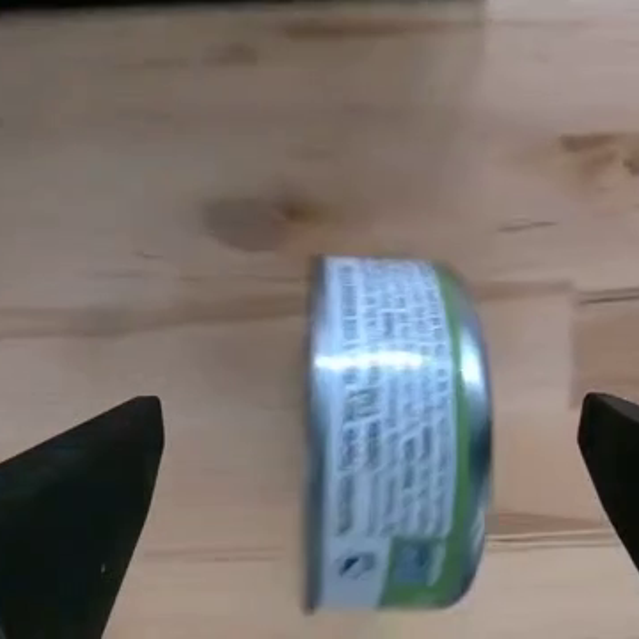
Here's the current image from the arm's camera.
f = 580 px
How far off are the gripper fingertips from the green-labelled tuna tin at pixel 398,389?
Around 0.7 cm to the green-labelled tuna tin at pixel 398,389.
